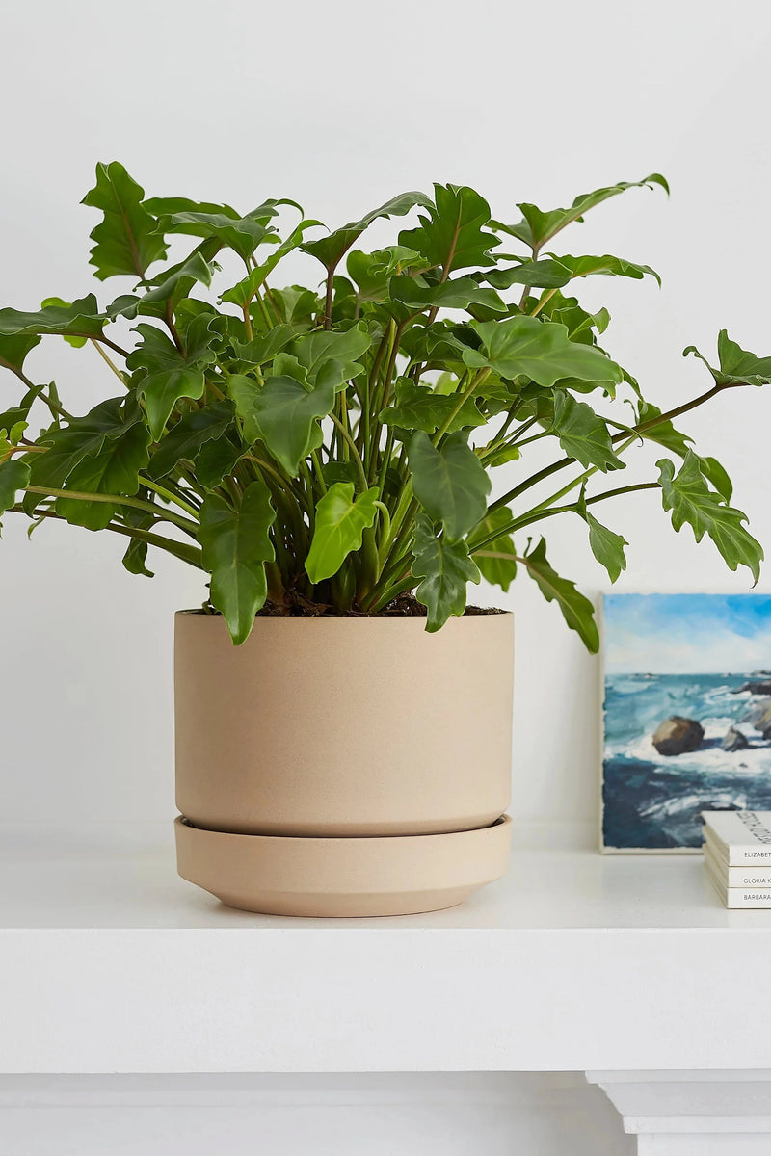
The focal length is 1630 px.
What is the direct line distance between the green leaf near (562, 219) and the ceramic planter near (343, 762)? 1.5 feet
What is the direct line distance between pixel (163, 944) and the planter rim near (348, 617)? 0.9 feet
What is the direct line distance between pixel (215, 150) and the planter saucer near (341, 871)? 2.4 feet
